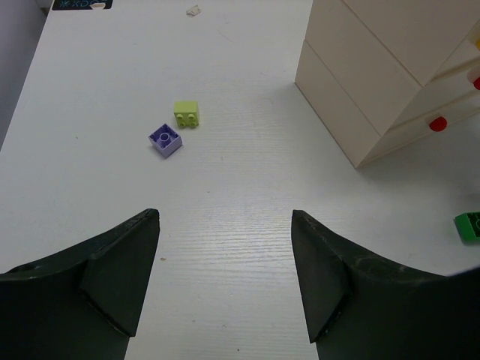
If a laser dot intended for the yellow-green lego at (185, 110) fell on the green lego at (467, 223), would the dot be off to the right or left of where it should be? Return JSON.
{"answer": "right"}

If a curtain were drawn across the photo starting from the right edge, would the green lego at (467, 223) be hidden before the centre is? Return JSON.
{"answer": "yes"}

